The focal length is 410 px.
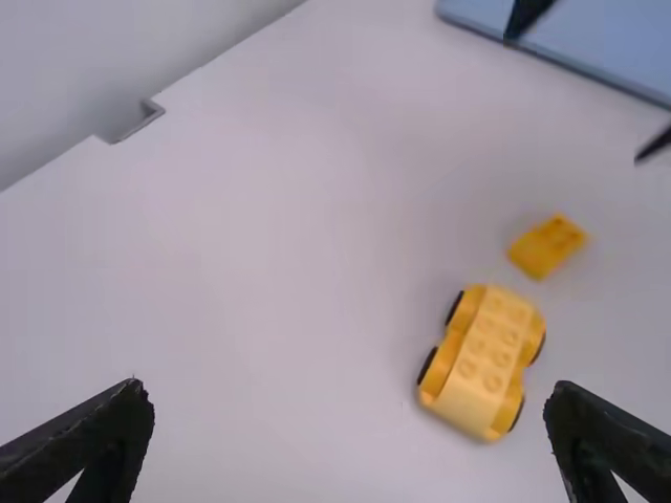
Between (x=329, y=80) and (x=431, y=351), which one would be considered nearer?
(x=431, y=351)

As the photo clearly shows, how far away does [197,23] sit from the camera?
451 millimetres

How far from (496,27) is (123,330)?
51.7 centimetres

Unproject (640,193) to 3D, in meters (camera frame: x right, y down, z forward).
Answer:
(0.264, -0.056, 0.362)

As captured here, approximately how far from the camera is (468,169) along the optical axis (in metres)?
0.375

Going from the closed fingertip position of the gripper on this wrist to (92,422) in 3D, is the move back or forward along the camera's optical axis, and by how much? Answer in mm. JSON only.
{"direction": "back", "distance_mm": 21}

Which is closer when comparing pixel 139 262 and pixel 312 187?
pixel 139 262

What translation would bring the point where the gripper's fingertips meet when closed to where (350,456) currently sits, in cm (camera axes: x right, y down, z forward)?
(0.3, 8.7, 15.2)

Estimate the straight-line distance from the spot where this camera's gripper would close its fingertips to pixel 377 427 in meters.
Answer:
0.178

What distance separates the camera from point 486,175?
0.371 metres

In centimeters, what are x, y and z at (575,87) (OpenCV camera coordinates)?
(25.1, -18.3, 44.1)

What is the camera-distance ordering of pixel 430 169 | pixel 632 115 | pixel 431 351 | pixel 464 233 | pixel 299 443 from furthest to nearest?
1. pixel 632 115
2. pixel 430 169
3. pixel 464 233
4. pixel 431 351
5. pixel 299 443

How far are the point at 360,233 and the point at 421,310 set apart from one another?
0.267 feet

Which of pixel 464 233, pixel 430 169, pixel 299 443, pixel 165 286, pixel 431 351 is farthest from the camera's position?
pixel 430 169

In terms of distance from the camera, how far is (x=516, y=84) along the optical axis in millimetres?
443

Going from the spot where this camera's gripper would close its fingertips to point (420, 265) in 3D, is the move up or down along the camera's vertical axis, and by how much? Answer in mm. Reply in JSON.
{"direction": "up", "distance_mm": 27}

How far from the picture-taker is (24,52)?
34.0cm

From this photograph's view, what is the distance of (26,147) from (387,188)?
33.7 centimetres

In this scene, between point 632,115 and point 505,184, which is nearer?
point 505,184

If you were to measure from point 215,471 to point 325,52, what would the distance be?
1.419 ft

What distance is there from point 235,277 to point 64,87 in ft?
0.840

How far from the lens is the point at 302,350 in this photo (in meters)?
0.282

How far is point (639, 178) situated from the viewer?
371 millimetres

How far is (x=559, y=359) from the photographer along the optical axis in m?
0.281

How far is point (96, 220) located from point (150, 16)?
0.723 ft

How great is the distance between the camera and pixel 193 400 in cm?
26.3

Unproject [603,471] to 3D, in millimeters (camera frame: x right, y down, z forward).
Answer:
(51, 43, 80)
